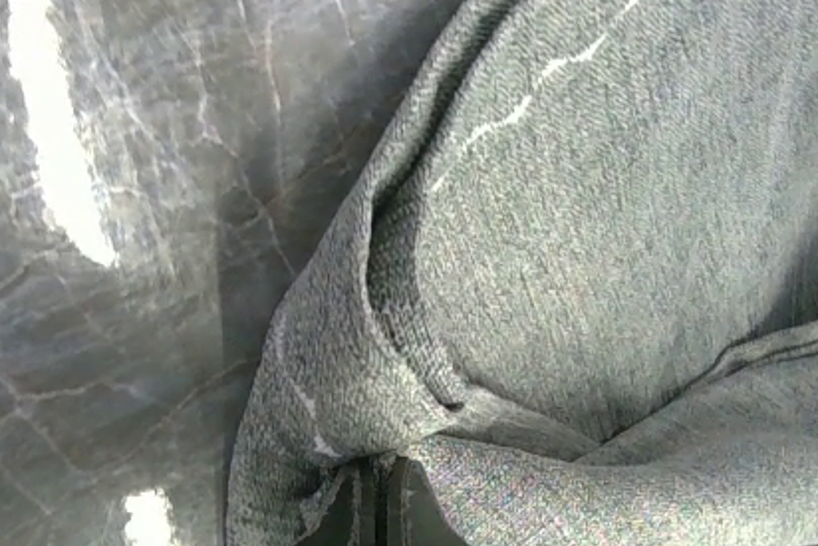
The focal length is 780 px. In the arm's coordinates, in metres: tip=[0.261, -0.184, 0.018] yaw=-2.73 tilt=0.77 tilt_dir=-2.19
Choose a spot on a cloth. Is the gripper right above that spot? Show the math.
Cloth: at (594, 273)
Going straight down, the gripper lands at: (339, 446)
Gap right in the image ~ 0.077 m
Gap up in the image ~ 0.019 m
Image right, in the arm's axes = (cos(yaw), sin(yaw)) = (cos(-2.73), sin(-2.73)) = (-0.916, -0.400)
Image up, in the arm's axes = (-sin(yaw), cos(yaw)) = (0.400, -0.916)
Move = gap right * image right + gap up * image up = 0.077 * (-0.916, -0.400) + 0.019 * (0.400, -0.916) = (-0.063, -0.048) m
New position = tip + move = (0.261, -0.184) + (-0.063, -0.048) = (0.198, -0.232) m
Length of the move = sqrt((-0.063)**2 + (-0.048)**2) = 0.079 m
Lined up (within 0.02 m)? 0.079 >= 0.02, so no
